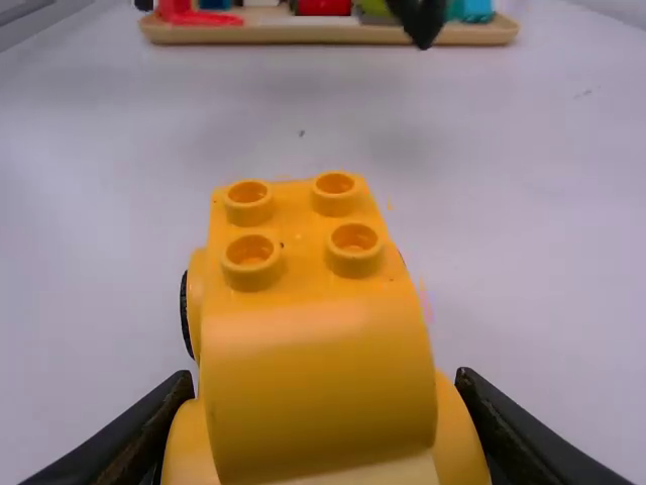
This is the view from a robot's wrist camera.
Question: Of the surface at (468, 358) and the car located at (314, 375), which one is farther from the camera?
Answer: the surface at (468, 358)

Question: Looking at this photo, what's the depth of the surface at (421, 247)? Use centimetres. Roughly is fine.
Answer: 16 centimetres

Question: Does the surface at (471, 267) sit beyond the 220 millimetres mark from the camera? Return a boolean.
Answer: false

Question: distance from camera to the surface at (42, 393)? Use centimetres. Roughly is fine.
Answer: 11 centimetres

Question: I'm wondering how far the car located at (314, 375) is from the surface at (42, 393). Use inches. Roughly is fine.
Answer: 4 inches

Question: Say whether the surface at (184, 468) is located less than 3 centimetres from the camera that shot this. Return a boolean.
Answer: false

